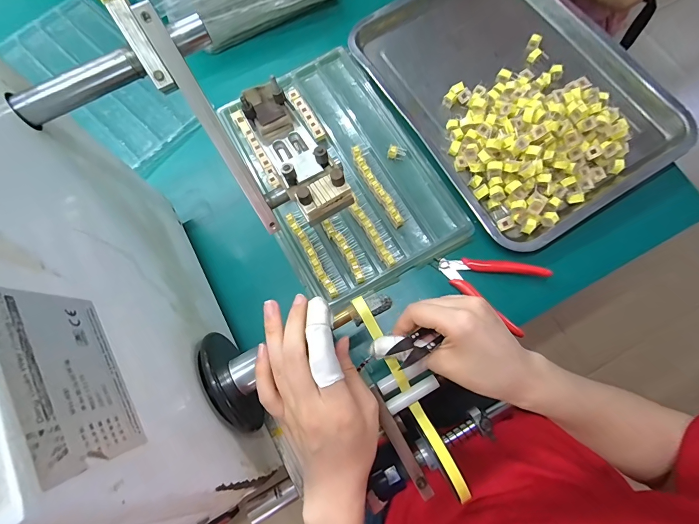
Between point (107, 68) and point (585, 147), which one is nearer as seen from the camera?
point (107, 68)

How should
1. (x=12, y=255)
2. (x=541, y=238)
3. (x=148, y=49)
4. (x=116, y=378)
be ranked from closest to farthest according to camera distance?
(x=12, y=255), (x=116, y=378), (x=148, y=49), (x=541, y=238)

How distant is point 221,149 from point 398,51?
1.139 ft

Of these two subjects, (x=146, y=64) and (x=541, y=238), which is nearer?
(x=146, y=64)

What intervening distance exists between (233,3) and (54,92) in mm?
339

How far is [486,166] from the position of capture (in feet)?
1.36

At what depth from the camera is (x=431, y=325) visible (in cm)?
28.0

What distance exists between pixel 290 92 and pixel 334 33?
0.519 ft

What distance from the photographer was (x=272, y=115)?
11.70 inches

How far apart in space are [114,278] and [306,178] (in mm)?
146

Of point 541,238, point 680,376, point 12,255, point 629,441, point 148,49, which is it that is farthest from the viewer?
point 680,376

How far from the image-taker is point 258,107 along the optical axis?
30.0cm

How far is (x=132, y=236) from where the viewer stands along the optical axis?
28.3 cm

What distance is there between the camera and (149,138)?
487mm

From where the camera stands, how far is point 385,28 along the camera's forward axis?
491 mm

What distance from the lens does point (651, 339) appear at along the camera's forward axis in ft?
4.71

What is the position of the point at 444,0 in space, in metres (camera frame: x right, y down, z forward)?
(0.134, -0.370, 0.498)

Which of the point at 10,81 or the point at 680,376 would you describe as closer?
the point at 10,81

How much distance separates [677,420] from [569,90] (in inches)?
14.74

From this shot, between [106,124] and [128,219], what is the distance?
296 mm

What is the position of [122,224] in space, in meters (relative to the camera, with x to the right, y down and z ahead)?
(-0.178, -0.030, 0.276)

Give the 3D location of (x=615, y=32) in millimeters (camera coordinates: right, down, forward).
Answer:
(471, -407, 625)

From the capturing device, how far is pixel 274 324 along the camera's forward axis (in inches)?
10.36
